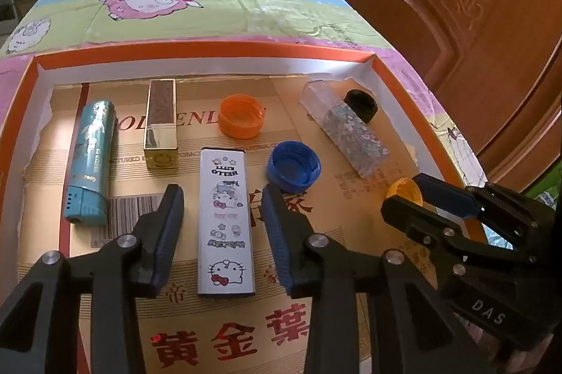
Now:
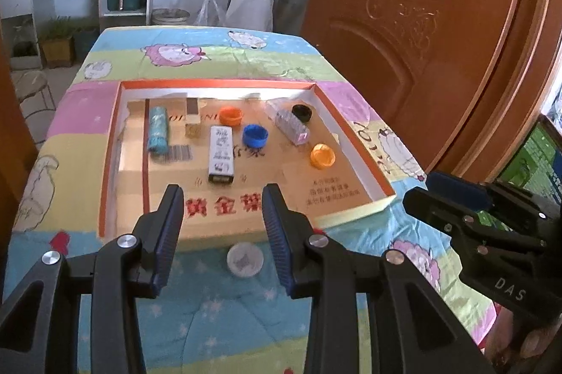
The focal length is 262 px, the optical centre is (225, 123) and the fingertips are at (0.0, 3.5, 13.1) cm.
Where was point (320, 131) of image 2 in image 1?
[392, 142]
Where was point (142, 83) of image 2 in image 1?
[76, 54]
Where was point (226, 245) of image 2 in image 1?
out of view
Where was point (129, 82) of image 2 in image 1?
[55, 55]
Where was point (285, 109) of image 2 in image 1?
[341, 102]
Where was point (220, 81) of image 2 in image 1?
[218, 43]
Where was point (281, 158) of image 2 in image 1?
[341, 212]
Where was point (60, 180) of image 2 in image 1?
out of view
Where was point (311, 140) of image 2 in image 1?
[382, 164]
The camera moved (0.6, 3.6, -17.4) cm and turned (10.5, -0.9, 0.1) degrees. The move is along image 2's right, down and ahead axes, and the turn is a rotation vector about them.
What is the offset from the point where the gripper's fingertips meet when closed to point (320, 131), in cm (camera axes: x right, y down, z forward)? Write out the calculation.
Same point in image 1: (392, 142)
Lens distortion: too large to triangulate
Estimated depth ≈ 35.1 cm
Right of the camera ≈ 13.4 cm
Down from the camera ≈ 1.1 cm
Offset = (right, down, depth) − fingertips = (13.4, 1.1, 35.1) − (0.0, 3.5, 13.1) = (13.4, -2.4, 22.0) cm
Between the fingers? no
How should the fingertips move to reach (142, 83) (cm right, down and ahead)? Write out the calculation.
Same point in image 1: (76, 54)
Lens distortion: too large to triangulate
Estimated depth ≈ 34.0 cm
Right of the camera ≈ -11.2 cm
Down from the camera ≈ -5.5 cm
Offset = (right, down, depth) − fingertips = (-11.2, -5.5, 34.0) − (0.0, 3.5, 13.1) = (-11.2, -9.0, 20.9) cm
Between the fingers? no
